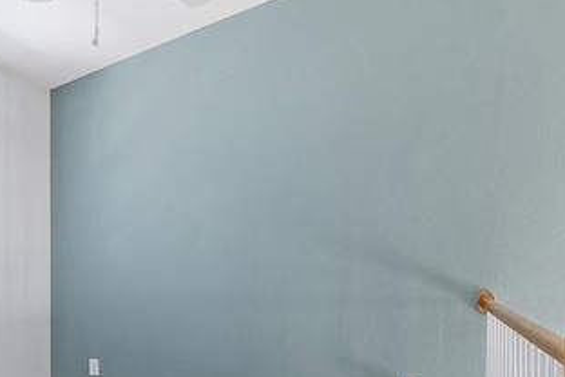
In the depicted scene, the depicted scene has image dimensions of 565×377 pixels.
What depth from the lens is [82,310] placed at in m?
3.99

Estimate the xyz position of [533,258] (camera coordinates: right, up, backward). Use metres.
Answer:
(1.38, -0.40, -3.40)

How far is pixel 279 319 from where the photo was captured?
3664mm

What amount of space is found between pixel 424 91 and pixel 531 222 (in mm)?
955

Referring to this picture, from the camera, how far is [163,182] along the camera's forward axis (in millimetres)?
3915

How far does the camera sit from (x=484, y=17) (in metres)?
3.60

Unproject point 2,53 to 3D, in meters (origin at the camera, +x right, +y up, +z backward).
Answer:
(-1.71, 0.82, -3.52)

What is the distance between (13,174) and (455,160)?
2.78m

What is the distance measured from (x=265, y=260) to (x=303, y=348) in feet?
2.00

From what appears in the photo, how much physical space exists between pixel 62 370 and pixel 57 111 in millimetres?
1882

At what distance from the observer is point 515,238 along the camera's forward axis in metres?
3.43

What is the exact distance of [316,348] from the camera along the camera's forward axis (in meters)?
3.60

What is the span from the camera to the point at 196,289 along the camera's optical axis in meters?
3.79

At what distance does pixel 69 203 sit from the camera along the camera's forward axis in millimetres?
4084

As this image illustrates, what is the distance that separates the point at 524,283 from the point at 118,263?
8.36 feet

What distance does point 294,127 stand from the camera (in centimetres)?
375

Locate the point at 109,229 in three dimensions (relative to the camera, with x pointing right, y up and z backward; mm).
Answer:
(-1219, -287, -3989)

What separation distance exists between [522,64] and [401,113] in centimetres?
68
